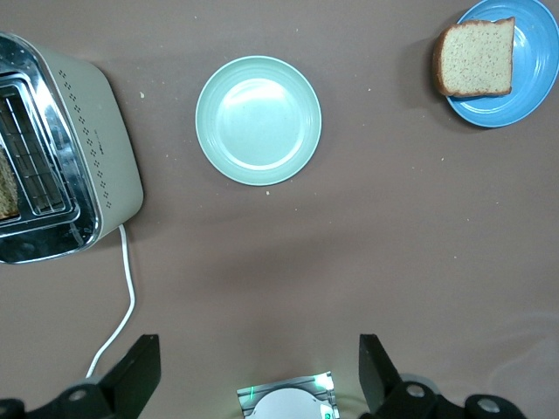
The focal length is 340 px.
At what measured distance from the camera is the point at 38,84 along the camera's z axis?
1.167 feet

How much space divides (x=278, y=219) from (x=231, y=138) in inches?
6.35

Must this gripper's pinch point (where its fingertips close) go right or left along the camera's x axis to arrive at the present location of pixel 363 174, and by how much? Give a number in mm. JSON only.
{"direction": "right", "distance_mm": 153}

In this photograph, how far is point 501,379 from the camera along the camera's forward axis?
0.727m

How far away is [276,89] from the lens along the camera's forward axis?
0.536 m

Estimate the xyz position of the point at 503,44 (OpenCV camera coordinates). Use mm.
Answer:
(344, -262, 522)

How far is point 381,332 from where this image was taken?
2.217ft

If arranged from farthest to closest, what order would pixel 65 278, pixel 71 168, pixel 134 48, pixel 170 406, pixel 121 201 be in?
pixel 170 406
pixel 65 278
pixel 134 48
pixel 121 201
pixel 71 168

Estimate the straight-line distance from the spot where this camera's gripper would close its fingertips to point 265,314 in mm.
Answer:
501

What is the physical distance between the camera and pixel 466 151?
23.41 inches

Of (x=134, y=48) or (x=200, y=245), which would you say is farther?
(x=200, y=245)

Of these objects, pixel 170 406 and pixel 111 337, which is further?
pixel 170 406

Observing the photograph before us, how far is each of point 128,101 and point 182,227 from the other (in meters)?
0.221

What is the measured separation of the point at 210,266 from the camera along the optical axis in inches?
24.18

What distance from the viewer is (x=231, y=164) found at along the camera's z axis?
0.559m

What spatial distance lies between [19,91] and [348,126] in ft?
1.455

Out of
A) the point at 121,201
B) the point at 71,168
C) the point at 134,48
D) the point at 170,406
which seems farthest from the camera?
the point at 170,406

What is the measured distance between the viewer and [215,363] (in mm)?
667

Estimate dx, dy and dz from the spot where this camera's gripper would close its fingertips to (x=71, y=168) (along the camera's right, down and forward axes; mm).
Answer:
(-228, -113, 215)

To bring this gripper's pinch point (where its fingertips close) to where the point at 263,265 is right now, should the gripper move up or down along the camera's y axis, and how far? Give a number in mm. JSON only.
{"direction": "down", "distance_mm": 34}

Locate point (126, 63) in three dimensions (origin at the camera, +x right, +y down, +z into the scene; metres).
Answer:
(-0.241, -0.232, 0.519)

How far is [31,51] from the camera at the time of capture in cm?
35.0

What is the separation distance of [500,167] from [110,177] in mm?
643

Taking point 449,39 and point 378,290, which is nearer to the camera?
point 449,39

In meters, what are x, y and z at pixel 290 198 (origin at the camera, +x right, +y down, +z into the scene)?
(0.014, -0.026, 0.593)

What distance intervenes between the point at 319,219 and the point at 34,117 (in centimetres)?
42.9

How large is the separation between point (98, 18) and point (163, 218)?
1.048ft
